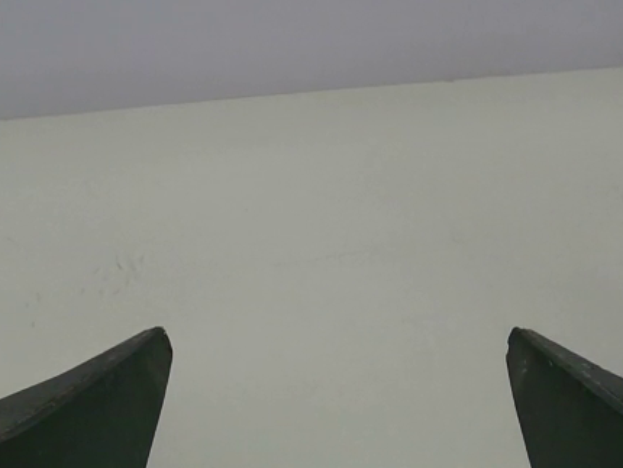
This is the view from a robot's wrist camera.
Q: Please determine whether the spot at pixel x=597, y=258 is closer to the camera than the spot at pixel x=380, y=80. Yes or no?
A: yes
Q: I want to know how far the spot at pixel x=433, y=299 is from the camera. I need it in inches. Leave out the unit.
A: 20.4
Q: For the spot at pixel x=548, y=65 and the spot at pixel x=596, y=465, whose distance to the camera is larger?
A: spot at pixel x=548, y=65
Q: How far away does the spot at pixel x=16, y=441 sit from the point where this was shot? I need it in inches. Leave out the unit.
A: 3.3
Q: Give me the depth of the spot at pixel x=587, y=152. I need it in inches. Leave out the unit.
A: 26.6
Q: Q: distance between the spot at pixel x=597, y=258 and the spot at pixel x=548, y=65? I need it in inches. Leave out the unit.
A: 13.7
